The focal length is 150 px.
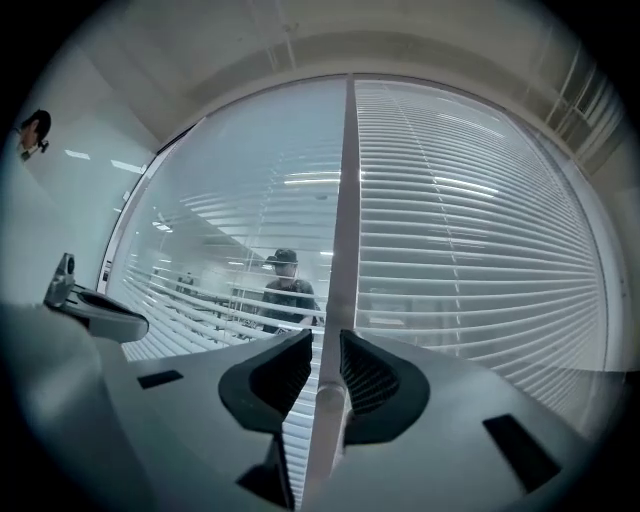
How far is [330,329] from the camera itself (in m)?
0.154

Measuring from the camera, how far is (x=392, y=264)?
0.601ft

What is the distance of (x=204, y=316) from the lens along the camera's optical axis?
0.689 feet

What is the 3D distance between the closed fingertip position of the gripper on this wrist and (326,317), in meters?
0.058

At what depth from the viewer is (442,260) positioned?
0.584 ft

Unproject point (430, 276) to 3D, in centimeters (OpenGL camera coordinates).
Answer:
(14.4, -3.0, -17.3)

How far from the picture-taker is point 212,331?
0.649 ft

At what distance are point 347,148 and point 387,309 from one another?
0.959 ft

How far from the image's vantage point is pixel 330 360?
5.58 inches

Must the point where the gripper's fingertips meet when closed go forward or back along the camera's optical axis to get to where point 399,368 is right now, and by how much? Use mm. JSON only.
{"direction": "back", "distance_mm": 52}

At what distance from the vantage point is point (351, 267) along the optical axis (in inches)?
6.85

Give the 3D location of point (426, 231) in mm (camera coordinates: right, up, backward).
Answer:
(154, 33, -194)

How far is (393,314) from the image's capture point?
16.4 centimetres

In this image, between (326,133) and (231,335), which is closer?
(231,335)

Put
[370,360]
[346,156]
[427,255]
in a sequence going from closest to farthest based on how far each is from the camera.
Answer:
1. [370,360]
2. [427,255]
3. [346,156]

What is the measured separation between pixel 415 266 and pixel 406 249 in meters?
0.026

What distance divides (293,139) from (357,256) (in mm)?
356

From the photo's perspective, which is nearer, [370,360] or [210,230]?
[370,360]

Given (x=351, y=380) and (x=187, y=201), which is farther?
(x=187, y=201)

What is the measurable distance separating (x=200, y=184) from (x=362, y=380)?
539 millimetres

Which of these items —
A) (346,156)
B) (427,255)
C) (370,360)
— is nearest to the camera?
(370,360)

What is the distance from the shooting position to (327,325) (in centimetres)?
15.6

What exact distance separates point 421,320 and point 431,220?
0.484ft

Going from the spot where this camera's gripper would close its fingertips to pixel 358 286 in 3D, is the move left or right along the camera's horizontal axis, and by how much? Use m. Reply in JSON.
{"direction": "right", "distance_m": 0.050}

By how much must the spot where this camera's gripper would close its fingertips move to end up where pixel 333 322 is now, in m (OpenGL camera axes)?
(0.020, -0.022, -0.050)

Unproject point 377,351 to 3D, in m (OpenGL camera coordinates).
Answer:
(0.031, -0.053, -0.071)

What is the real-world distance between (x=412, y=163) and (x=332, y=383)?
0.369m
